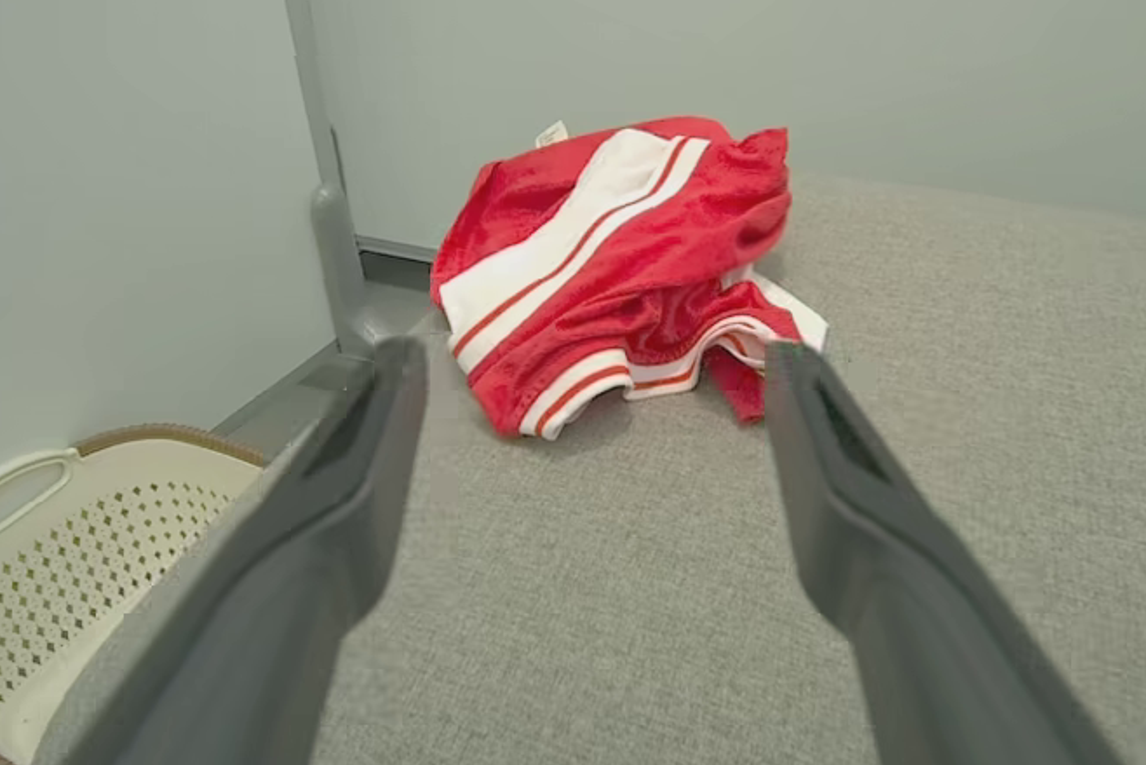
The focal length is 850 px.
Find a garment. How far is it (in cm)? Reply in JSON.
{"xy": [622, 270], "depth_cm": 33.8}
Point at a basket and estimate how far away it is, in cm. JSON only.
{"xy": [40, 575], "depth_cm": 63.2}
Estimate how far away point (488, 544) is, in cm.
28.2
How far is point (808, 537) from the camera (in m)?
0.086
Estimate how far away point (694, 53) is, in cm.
82.9
